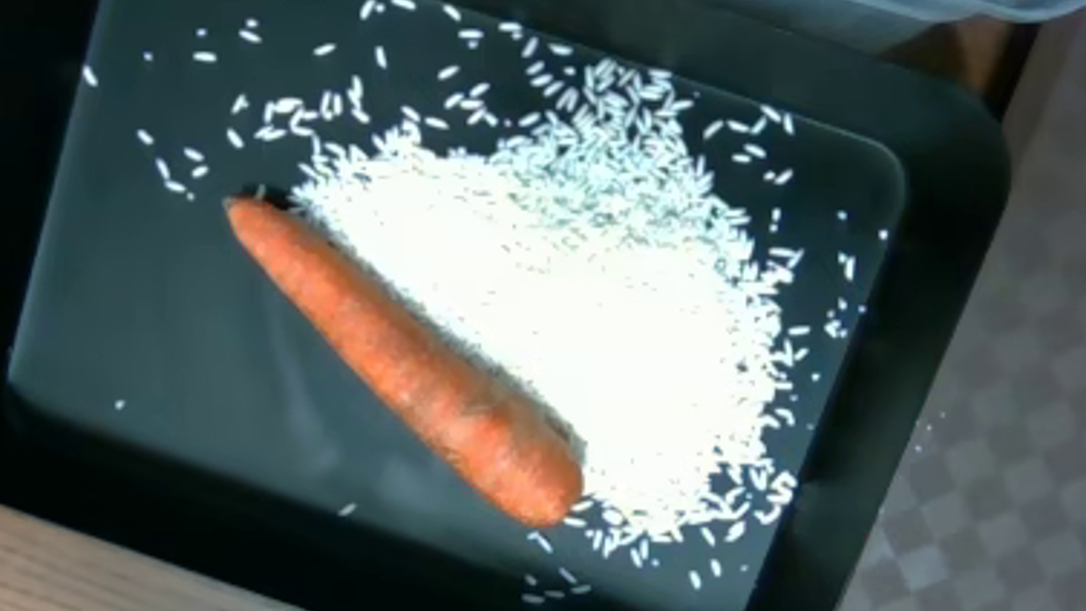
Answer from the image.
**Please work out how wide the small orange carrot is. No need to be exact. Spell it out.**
Twenty-four millimetres

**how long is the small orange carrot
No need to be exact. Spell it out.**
One hundred thirty-four millimetres

